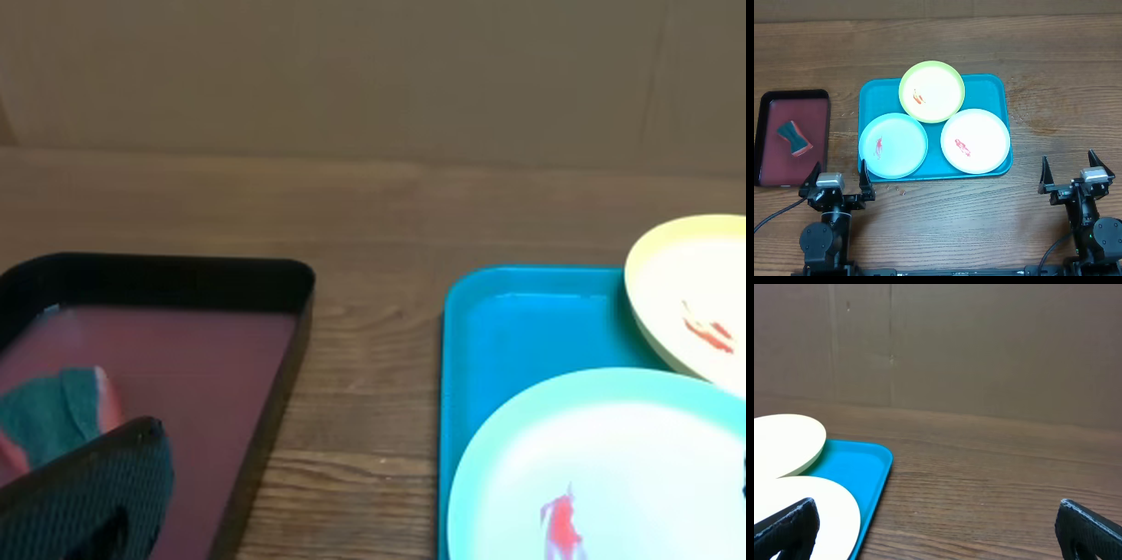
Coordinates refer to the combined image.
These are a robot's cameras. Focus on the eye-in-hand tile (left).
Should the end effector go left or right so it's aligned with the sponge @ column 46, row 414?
Left.
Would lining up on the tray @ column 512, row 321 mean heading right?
Yep.
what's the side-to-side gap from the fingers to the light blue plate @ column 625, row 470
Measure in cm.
8.1 centimeters right.
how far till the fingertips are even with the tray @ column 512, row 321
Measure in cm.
25.8 centimeters.
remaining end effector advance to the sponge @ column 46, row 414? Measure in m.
0.140 meters.
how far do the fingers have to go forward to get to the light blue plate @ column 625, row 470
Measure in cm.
14.2 centimeters.
